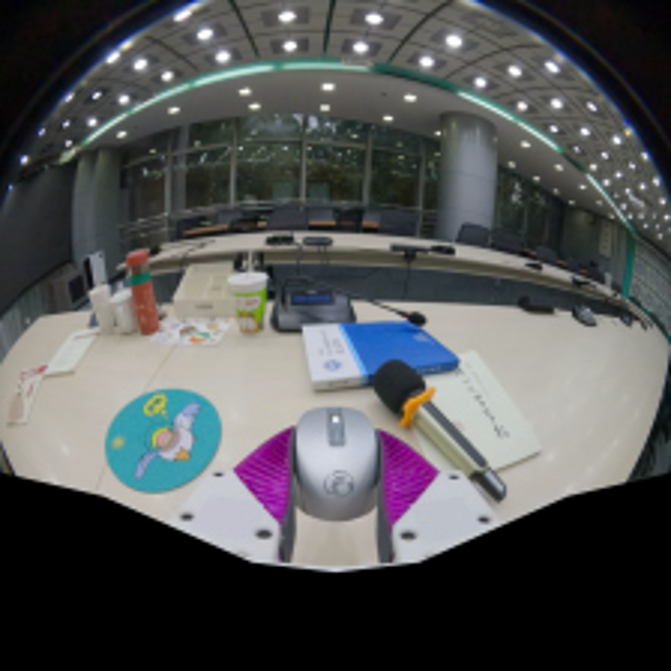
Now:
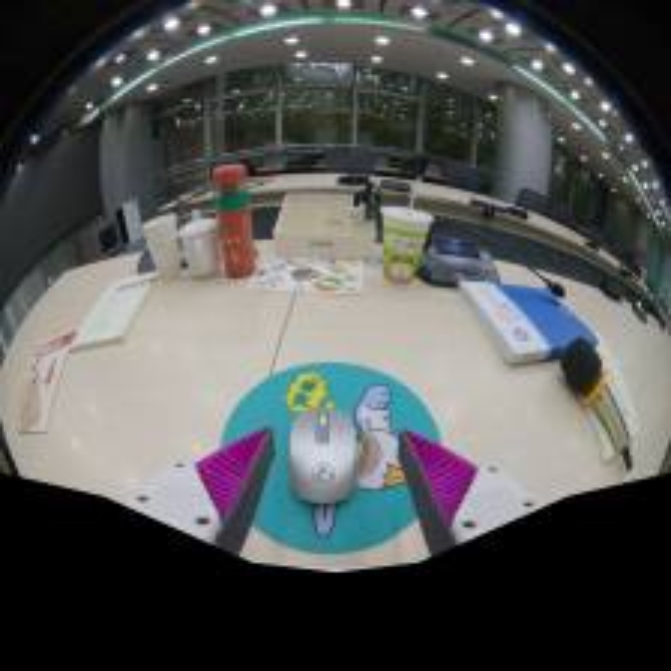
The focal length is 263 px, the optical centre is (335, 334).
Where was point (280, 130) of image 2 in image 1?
[233, 186]
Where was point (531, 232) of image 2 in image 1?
[459, 266]
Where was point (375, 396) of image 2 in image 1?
[191, 409]
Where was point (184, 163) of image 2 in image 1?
[149, 216]
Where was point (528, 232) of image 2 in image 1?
[455, 266]
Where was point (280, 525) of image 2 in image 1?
[121, 470]
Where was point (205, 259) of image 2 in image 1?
[125, 320]
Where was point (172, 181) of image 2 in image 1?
[136, 234]
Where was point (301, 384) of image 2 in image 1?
[154, 400]
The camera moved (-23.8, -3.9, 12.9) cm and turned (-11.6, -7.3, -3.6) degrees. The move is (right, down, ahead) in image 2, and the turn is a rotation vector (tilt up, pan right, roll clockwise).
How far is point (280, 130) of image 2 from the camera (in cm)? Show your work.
Same point in image 1: (233, 186)
Lens distortion: too large to triangulate
Estimated depth ~ 362.9 cm
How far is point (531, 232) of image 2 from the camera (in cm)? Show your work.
Same point in image 1: (459, 266)
Lens distortion: too large to triangulate
Estimated depth ~ 137.5 cm
